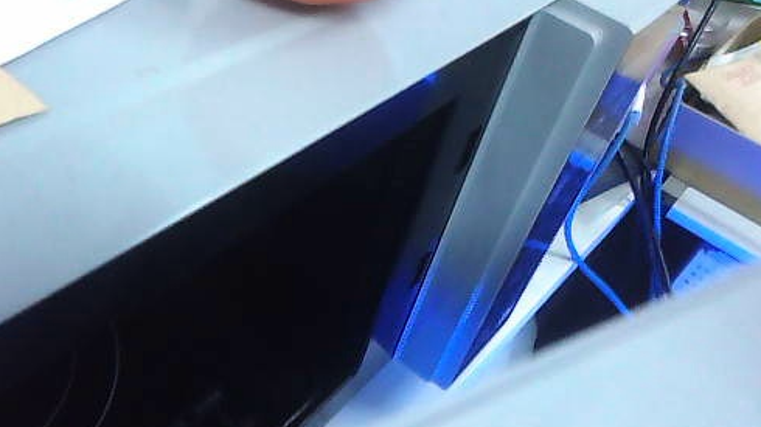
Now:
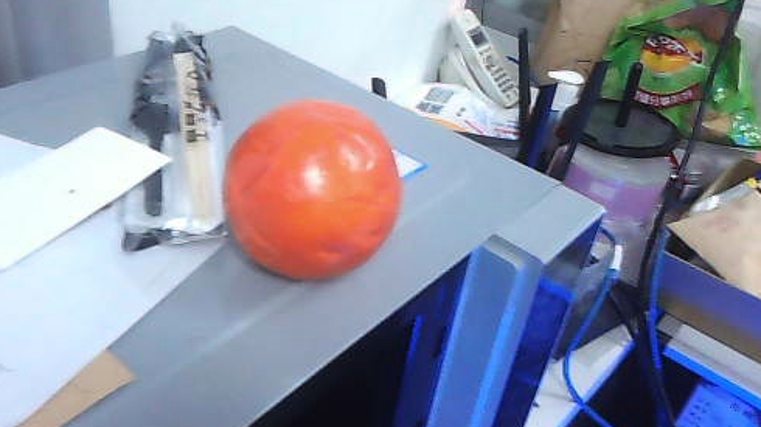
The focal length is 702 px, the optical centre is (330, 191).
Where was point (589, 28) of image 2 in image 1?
out of view
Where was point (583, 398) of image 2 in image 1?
[581, 256]
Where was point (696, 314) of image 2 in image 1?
[705, 175]
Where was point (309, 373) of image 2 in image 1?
[324, 128]
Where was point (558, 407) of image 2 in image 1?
[555, 265]
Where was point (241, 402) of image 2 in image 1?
[221, 157]
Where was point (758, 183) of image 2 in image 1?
out of view
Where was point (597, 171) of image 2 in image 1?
hidden
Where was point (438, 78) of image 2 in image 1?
out of view
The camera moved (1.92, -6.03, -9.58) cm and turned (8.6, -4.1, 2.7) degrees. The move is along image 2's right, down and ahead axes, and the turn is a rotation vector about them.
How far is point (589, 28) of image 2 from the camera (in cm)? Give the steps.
Same point in image 1: out of view, so can't triangulate
Depth ≈ 97.3 cm
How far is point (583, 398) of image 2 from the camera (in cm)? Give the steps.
Same point in image 1: (581, 256)
Lens distortion: small
Without the rotation = (581, 256) rotated by (-8.6, 4.1, -2.7) degrees = (652, 354)
Shift in x = 652 - 583 = 69 px
Pixels from centre = 652 - 330 = 322 px
Depth = (focal length × move right - pixels from centre × move ahead) / shift = (702 × 1.92 - 322 × (-9.58)) / 69 = (1347.84 - (-3084.76)) / 69 = 4432.6 / 69 = 64.2 cm
